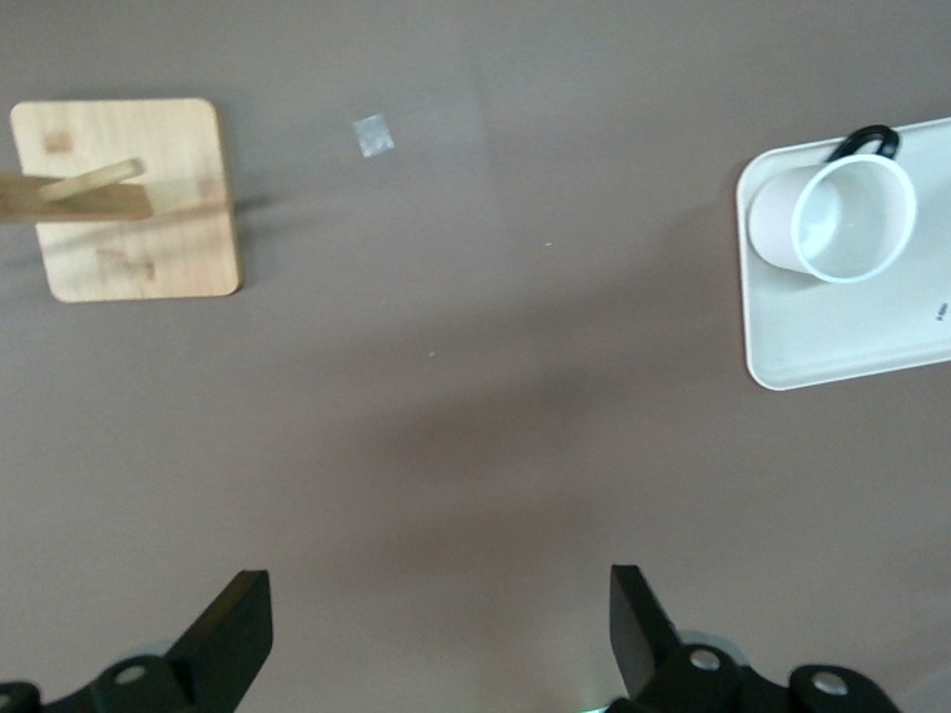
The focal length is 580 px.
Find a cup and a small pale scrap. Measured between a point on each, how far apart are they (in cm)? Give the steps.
Cup: pixel (834, 222), depth ≈ 51.6 cm
Small pale scrap: pixel (372, 129), depth ≈ 47.9 cm
Gap in the image plane ≈ 41.6 cm
Depth gap = 51.6 - 47.9 = 3.7 cm
Distance = sqrt(gap in the image plane^2 + depth gap^2) = sqrt(41.6^2 + 3.7^2) = 41.8 cm
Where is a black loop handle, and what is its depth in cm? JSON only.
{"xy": [886, 137], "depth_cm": 47.4}
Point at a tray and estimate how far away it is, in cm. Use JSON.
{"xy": [813, 333], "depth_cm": 54.1}
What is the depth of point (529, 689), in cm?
62.9
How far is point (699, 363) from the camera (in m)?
0.54
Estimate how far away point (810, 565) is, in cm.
60.5
